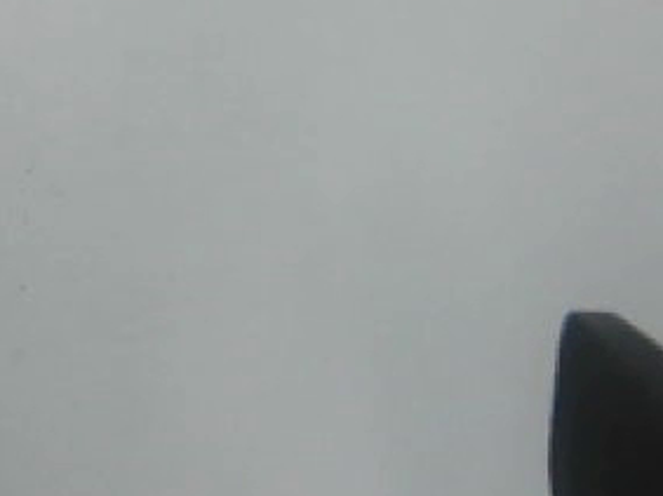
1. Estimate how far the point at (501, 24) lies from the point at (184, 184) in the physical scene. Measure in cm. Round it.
around 14 cm
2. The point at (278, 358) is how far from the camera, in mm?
around 384 mm
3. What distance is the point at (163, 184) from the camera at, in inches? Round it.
around 17 in
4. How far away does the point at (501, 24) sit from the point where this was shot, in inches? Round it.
around 18 in
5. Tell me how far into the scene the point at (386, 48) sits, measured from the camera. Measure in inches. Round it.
around 18 in
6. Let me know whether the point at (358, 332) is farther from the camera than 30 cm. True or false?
true
